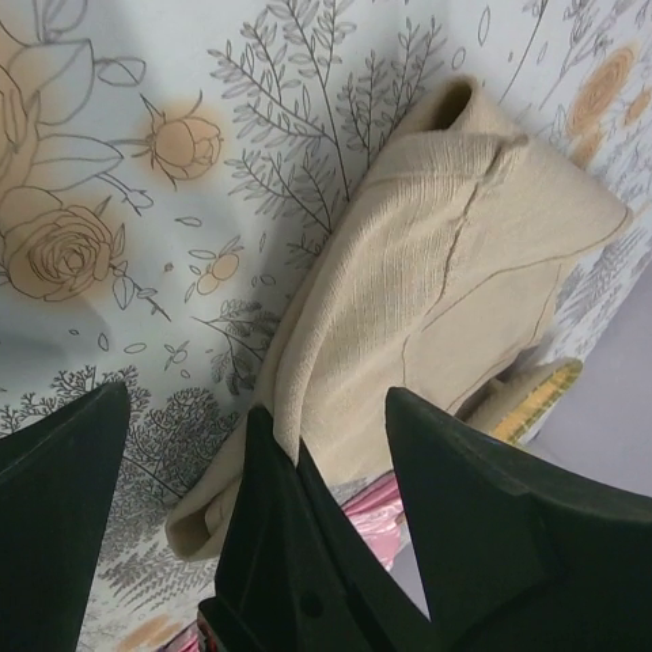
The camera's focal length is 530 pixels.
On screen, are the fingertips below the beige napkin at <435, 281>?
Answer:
yes
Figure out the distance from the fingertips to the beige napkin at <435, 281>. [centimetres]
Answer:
10.3 centimetres
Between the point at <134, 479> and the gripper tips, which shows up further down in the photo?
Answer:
the point at <134, 479>
